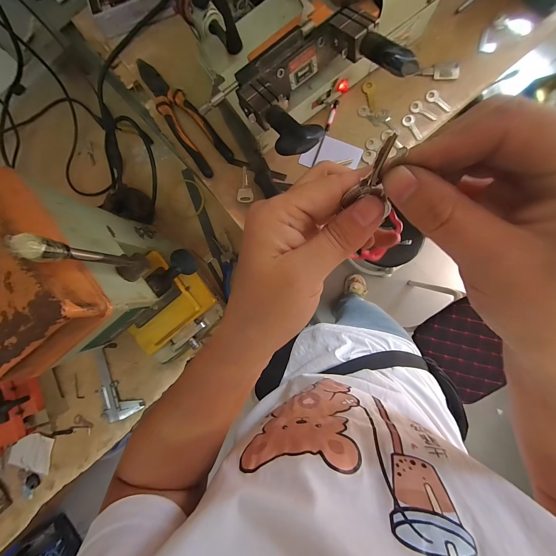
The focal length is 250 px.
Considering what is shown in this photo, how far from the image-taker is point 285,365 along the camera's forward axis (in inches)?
14.86

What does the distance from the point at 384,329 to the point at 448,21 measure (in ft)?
1.634

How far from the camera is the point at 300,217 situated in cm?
11.9

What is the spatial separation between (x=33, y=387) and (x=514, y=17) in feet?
3.296

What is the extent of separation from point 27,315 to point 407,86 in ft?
1.785

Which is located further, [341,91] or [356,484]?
[341,91]

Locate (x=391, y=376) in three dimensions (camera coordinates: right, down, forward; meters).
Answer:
(0.147, 0.128, 0.324)

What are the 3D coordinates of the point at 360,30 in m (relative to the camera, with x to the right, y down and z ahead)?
(0.083, -0.248, 0.250)

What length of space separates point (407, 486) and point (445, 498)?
0.068ft

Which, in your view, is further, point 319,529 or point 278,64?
point 278,64

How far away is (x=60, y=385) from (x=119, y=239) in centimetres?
39.0

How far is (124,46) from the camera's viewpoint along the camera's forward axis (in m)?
0.405

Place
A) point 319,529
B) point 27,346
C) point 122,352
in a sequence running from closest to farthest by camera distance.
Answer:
point 319,529 < point 27,346 < point 122,352

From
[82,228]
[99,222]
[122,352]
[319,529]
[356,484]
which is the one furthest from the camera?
[122,352]

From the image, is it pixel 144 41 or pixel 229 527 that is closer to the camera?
pixel 229 527

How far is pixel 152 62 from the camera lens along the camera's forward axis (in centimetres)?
41.0

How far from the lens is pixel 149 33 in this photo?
16.18 inches

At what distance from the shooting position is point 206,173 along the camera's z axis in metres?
0.386

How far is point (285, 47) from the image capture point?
268mm

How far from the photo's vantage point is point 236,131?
0.389 meters

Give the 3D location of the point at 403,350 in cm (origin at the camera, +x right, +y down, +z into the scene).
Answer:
(19.5, 11.3, 38.9)

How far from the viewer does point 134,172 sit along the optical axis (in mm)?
554

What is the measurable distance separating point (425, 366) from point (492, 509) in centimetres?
27.2
